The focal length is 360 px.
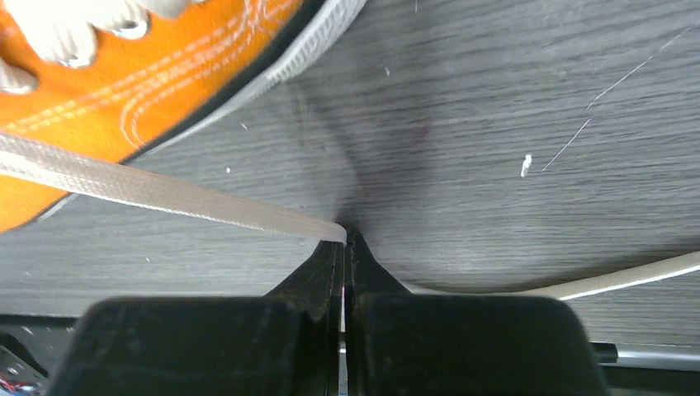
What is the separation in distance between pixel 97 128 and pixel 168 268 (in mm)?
105

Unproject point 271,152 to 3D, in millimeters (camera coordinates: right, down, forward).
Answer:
(-31, -18, 137)

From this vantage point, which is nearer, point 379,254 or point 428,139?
point 428,139

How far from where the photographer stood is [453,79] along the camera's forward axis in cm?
10.6

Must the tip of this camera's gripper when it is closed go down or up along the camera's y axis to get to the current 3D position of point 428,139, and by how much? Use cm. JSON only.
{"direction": "up", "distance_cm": 3.7}

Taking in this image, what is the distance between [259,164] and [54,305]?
0.242 m

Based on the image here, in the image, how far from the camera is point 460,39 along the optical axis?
3.91 inches

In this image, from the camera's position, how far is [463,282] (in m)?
0.154

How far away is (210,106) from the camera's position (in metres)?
0.118

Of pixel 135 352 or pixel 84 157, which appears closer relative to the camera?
pixel 135 352

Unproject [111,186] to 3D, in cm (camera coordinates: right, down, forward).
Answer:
(-5.8, -0.3, 8.5)

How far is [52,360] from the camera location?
0.322 m

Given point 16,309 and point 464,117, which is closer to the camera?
point 464,117

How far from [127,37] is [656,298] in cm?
20.2

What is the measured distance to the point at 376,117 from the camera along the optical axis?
119 millimetres

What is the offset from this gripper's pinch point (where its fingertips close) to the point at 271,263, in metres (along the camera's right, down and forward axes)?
(-0.036, 0.015, 0.027)

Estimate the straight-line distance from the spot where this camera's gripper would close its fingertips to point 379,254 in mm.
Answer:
18

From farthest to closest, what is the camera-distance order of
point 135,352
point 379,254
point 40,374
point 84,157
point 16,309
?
point 40,374 > point 16,309 > point 379,254 > point 84,157 > point 135,352

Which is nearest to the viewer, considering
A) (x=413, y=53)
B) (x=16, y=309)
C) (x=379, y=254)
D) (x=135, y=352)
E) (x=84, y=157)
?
(x=135, y=352)

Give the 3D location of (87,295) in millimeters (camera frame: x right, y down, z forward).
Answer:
(-183, 67, 244)

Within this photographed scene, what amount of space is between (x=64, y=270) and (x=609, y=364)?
1.031ft

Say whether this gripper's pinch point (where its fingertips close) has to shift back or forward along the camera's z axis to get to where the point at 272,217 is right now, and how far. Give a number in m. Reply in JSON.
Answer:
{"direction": "back", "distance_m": 0.033}

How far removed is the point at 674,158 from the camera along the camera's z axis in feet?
0.345

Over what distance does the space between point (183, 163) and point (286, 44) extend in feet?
0.249

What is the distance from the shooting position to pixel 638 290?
0.448ft

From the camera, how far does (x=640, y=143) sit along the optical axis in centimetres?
10.5

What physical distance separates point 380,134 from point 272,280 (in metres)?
0.102
